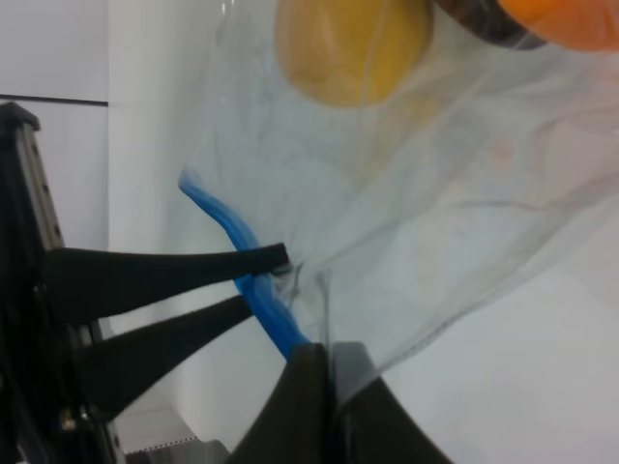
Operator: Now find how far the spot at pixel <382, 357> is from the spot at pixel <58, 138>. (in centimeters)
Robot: Looks like 64.7 centimeters.
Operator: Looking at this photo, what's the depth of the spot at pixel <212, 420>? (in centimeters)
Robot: Depth: 53.8 centimeters.
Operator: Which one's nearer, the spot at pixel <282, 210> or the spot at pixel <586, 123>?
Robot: Going with the spot at pixel <586, 123>.
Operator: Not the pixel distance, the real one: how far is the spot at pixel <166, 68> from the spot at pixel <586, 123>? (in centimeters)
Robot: Approximately 46.3 centimeters.
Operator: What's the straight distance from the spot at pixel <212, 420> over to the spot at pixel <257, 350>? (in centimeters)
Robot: Around 12.9 centimeters, point to point.
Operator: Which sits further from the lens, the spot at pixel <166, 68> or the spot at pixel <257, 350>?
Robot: The spot at pixel <166, 68>, I'd say.
